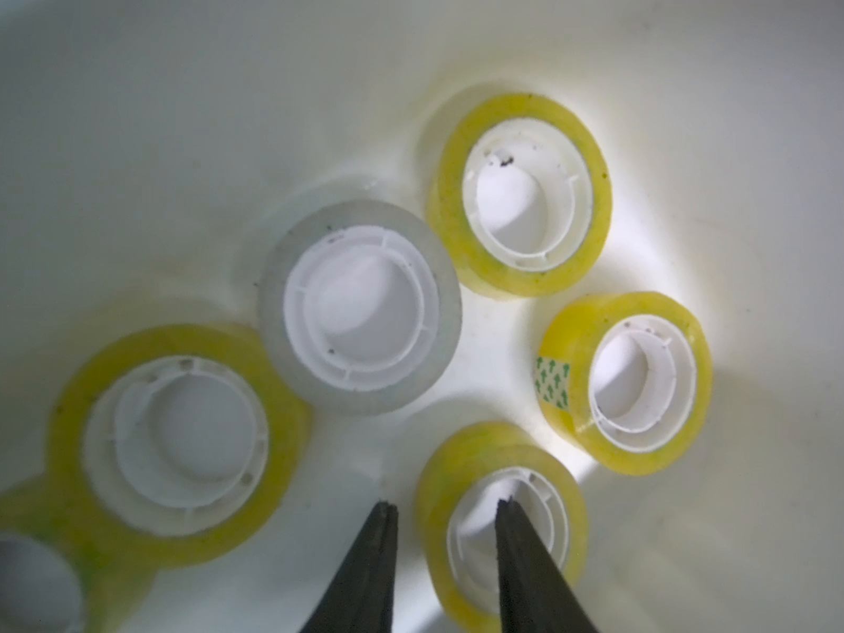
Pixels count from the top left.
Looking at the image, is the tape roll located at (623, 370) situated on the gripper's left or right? right
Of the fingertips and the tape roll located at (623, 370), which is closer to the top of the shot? the tape roll located at (623, 370)
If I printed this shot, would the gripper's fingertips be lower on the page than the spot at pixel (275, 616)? no
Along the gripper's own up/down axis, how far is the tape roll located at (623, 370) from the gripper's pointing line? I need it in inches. 0.8 inches up
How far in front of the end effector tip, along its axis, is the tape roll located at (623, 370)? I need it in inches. about 1.4 inches
